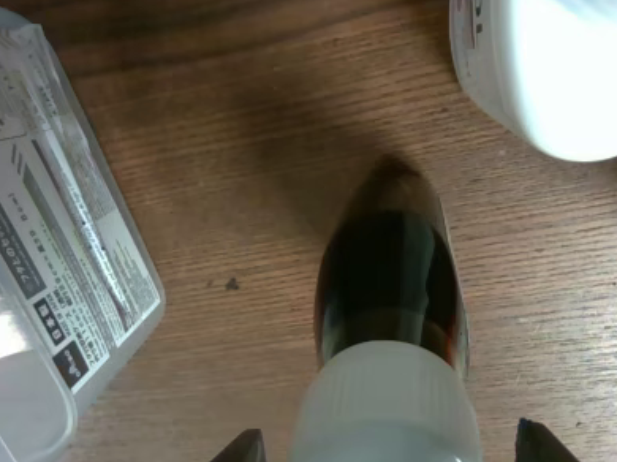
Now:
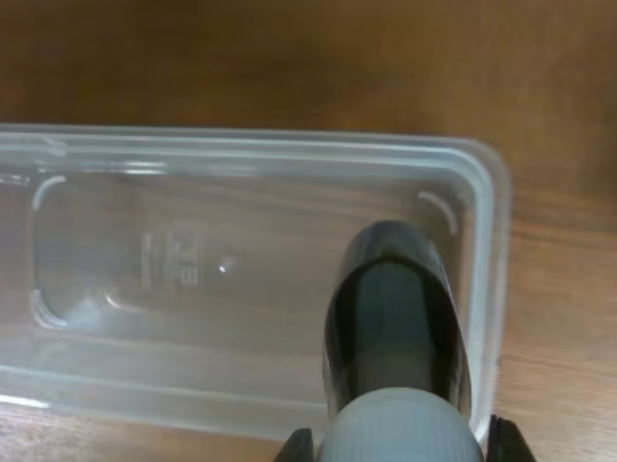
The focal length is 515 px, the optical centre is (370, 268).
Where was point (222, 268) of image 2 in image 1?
out of view
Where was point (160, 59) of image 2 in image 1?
out of view
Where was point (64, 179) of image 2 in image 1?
out of view
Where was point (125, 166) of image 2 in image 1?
out of view
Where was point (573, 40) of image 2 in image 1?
out of view
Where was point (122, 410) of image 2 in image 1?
out of view
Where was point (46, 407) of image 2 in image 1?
out of view
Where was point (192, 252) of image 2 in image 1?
out of view
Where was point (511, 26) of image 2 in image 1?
out of view
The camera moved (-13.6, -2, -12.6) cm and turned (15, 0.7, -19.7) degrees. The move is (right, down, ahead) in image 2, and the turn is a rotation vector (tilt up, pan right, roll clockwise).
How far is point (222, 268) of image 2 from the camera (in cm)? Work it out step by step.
Same point in image 1: out of view, so can't triangulate
Estimated depth ≈ 33.0 cm
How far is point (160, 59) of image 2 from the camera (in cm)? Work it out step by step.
Same point in image 1: out of view, so can't triangulate
Estimated depth ≈ 32.5 cm
